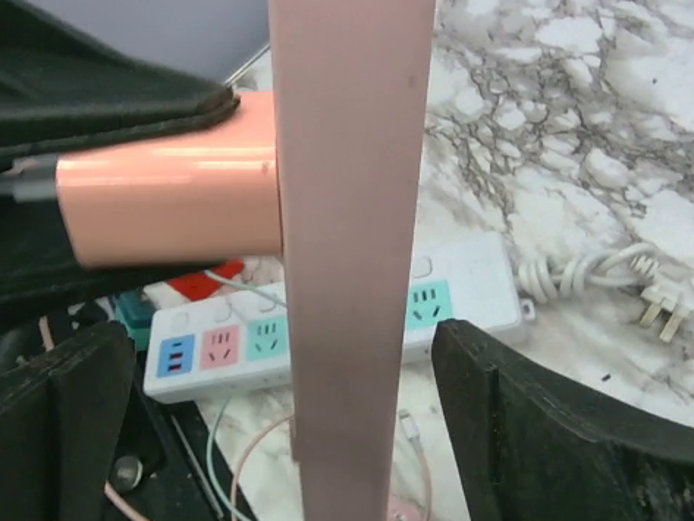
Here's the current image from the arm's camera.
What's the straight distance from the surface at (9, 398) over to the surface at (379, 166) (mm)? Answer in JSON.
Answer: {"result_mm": 74}
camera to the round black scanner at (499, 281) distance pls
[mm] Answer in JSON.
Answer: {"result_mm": null}
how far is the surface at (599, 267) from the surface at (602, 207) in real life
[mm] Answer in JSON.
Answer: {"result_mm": 72}
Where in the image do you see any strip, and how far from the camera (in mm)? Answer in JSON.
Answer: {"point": [354, 197], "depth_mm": 109}
